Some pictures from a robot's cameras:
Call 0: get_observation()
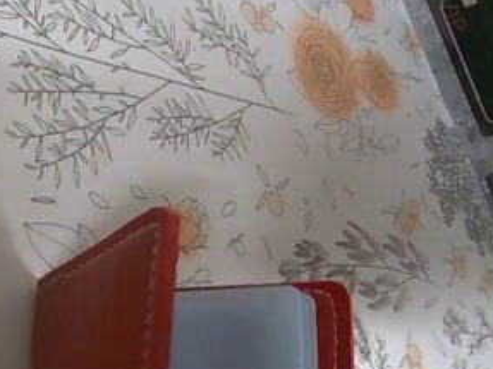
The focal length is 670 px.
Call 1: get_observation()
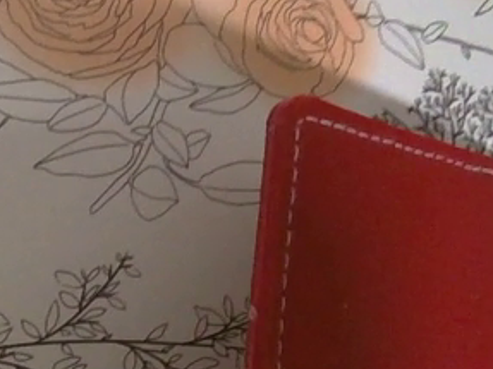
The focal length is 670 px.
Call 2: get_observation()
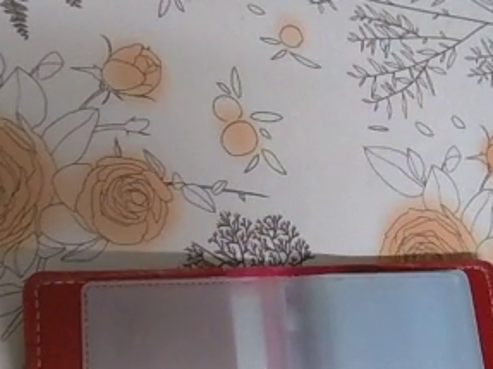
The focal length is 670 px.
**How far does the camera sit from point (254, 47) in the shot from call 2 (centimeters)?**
I'd estimate 22.3 centimeters.

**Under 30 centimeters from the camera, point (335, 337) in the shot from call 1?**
Yep

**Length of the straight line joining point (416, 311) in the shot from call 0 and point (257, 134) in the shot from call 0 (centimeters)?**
It comes to 11.4 centimeters.

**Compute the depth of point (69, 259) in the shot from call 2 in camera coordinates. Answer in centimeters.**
About 17.9 centimeters from the camera.

